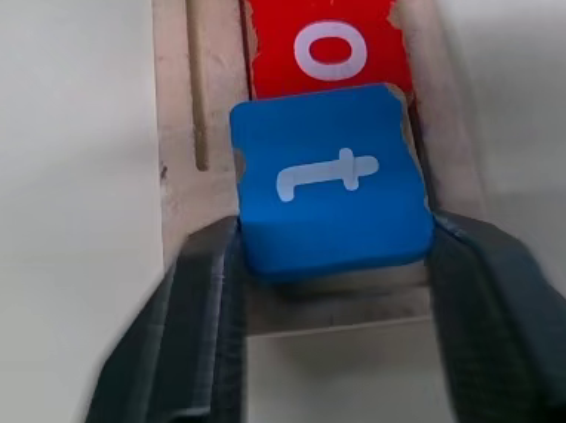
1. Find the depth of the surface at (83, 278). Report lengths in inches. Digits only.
4.4
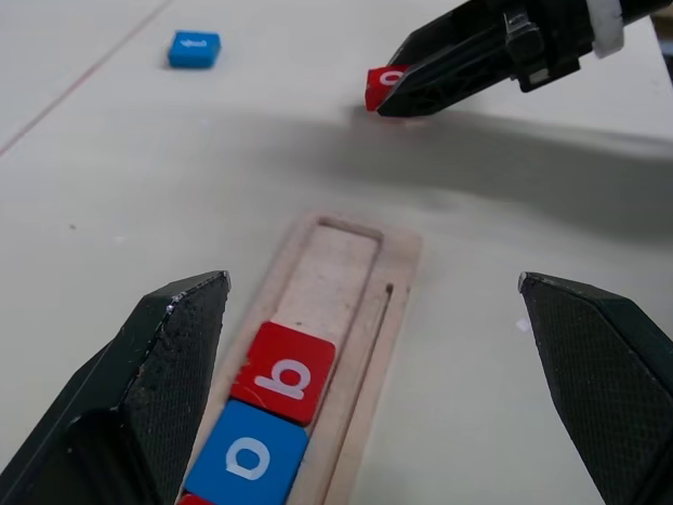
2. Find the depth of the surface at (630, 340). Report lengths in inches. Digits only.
2.6
